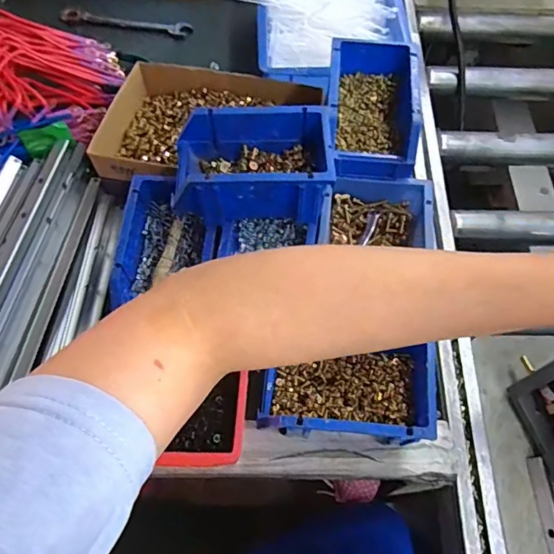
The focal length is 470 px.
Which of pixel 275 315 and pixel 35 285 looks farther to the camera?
pixel 35 285

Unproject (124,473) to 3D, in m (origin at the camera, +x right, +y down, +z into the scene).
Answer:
(-0.061, 0.079, 0.187)

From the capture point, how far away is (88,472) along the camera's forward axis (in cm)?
17.3

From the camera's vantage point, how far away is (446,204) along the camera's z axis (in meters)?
0.636

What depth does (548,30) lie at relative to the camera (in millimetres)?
860

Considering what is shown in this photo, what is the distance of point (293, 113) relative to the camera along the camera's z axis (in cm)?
49.4

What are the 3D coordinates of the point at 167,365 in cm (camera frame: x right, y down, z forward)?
(-5.0, 4.1, 21.6)

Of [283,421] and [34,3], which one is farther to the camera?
[34,3]

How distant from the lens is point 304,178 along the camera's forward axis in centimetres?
44.0

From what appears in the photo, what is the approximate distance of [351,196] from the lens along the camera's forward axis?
54.3cm

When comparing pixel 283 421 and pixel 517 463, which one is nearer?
pixel 283 421

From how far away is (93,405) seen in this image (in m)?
0.191

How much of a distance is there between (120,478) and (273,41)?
0.649 m

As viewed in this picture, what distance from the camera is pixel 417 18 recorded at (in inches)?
33.00

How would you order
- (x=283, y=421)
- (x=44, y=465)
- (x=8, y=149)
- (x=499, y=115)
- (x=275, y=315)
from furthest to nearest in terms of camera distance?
(x=499, y=115), (x=8, y=149), (x=283, y=421), (x=275, y=315), (x=44, y=465)

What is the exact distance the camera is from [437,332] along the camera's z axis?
234mm

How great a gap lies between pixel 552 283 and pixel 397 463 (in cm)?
29.3

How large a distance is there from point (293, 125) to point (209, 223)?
5.41 inches

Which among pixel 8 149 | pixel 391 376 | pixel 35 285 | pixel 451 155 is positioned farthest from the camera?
pixel 451 155

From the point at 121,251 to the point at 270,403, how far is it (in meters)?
0.218

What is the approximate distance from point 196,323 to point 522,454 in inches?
16.24

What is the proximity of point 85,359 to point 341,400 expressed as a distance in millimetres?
290

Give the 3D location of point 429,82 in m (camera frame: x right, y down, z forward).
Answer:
(0.255, -0.322, 0.775)
